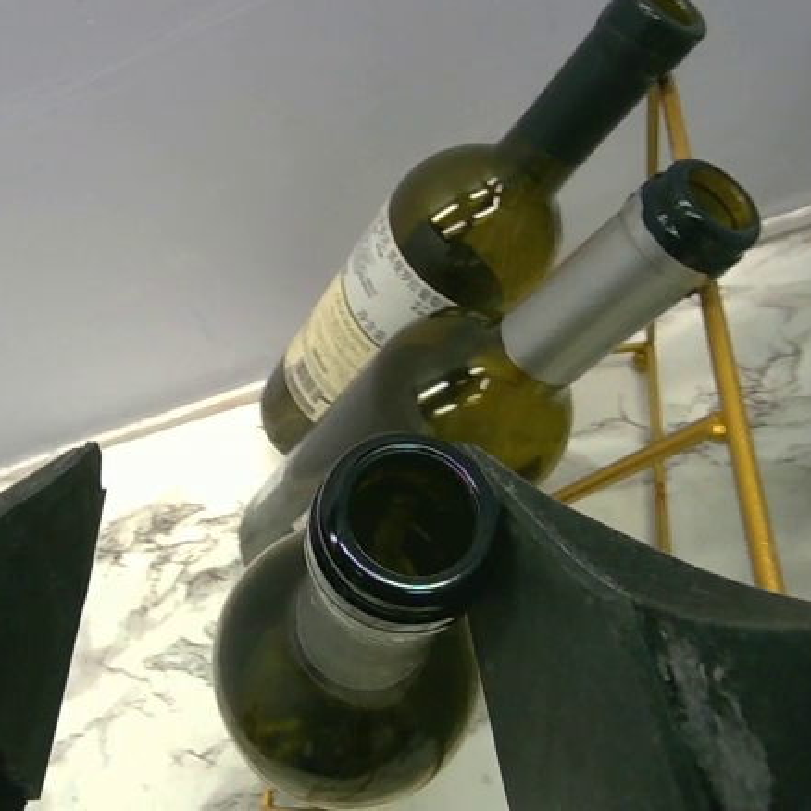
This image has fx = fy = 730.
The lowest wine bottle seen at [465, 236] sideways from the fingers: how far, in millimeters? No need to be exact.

71 millimeters to the right

